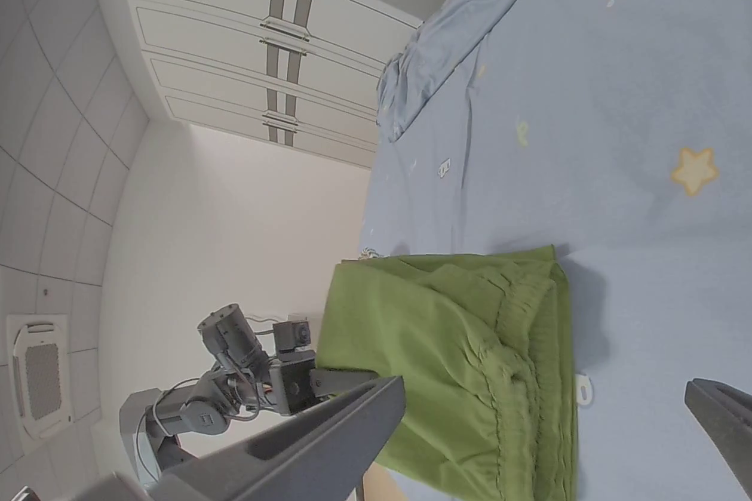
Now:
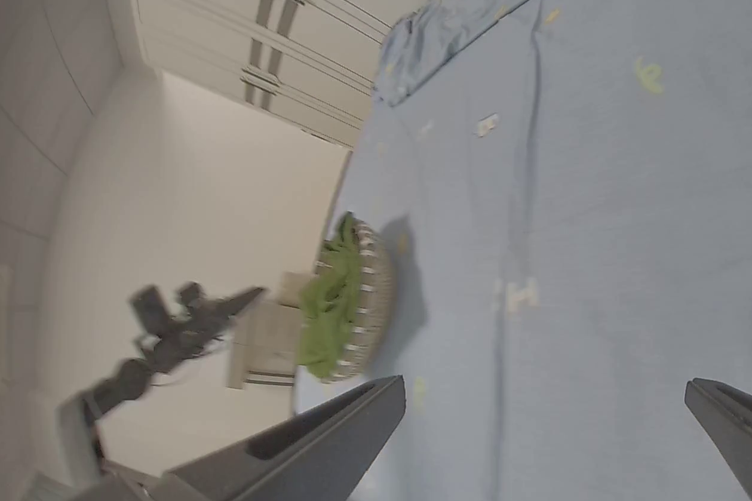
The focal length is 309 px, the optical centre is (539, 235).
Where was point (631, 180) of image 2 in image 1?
[505, 215]
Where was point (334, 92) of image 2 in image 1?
[349, 125]
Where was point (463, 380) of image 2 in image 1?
hidden
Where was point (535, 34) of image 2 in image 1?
[472, 88]
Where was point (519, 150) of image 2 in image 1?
[458, 191]
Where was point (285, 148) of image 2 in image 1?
[314, 177]
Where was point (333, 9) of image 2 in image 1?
[333, 56]
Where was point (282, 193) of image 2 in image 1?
[316, 218]
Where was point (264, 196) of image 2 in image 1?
[301, 222]
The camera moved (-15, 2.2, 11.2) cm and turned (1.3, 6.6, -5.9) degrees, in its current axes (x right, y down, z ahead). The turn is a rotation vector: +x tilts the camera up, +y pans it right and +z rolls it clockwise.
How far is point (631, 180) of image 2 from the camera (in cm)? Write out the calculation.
Match in image 1: (505, 215)
Lens distortion: small
Corrected for the turn = (505, 215) rotated by (-1.3, -6.6, 5.9) degrees = (470, 216)
Parallax in x = 470 - 631 = -161 px
Pixels from centre = 470 - 539 = -69 px
Depth = (focal length * move right - pixels from centre * move ahead) / parallax = (309 * (-15) - (-69) * 11.2) / (-161) = (-4635 - (-772.8)) / (-161) = -3862.2 / (-161) = 24.0 cm
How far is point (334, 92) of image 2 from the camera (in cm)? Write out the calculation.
Match in image 1: (349, 125)
Lens distortion: too large to triangulate
Estimated depth: about 146.6 cm
